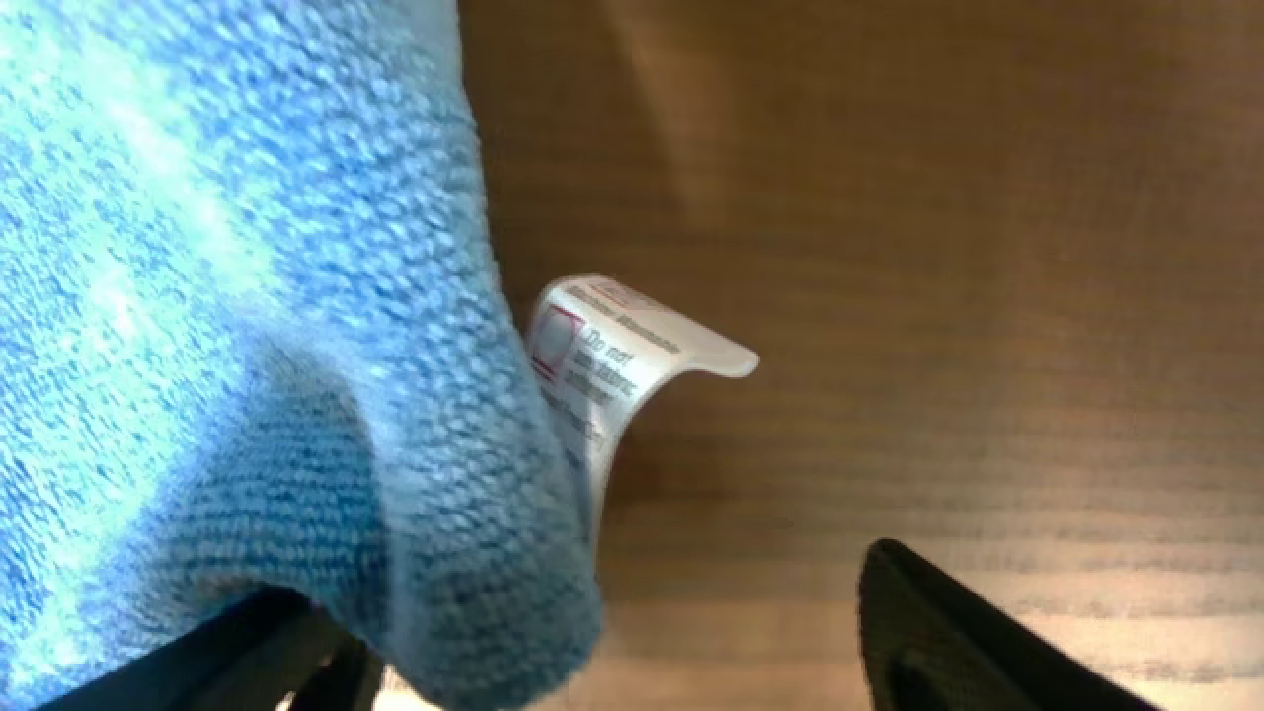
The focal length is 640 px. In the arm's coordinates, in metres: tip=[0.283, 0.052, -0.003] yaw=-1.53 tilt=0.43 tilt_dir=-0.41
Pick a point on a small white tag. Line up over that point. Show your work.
Small white tag: pixel (613, 344)
Where the gripper would land: (612, 562)
Error right in the picture ≈ -0.002 m
Error up in the picture ≈ 0.036 m
Picture right, in the arm's axes = (cos(yaw), sin(yaw)) = (cos(-1.53), sin(-1.53)) = (0.041, -0.999)
Picture up, in the arm's axes = (-sin(yaw), cos(yaw)) = (0.999, 0.041)
Move = error right * picture right + error up * picture up = -0.002 * (0.041, -0.999) + 0.036 * (0.999, 0.041) = (0.036, 0.003) m
New position = tip + move = (0.283, 0.052) + (0.036, 0.003) = (0.319, 0.055) m
Distance to move = sqrt(0.036^2 + 0.003^2) = 0.036 m
Lined up before the move (within 0.02 m)? 0.036 >= 0.02, so no
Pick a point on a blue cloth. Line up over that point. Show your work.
Blue cloth: pixel (273, 421)
Where the gripper would land: (612, 562)
Error right in the picture ≈ -0.049 m
Error up in the picture ≈ 0.026 m
Picture right, in the arm's axes = (cos(yaw), sin(yaw)) = (cos(-1.53), sin(-1.53)) = (0.041, -0.999)
Picture up, in the arm's axes = (-sin(yaw), cos(yaw)) = (0.999, 0.041)
Move = error right * picture right + error up * picture up = -0.049 * (0.041, -0.999) + 0.026 * (0.999, 0.041) = (0.024, 0.050) m
New position = tip + move = (0.283, 0.052) + (0.024, 0.050) = (0.307, 0.102) m
Distance to move = sqrt(0.024^2 + 0.050^2) = 0.055 m
Lined up before the move (within 0.02 m)? 0.055 >= 0.02, so no
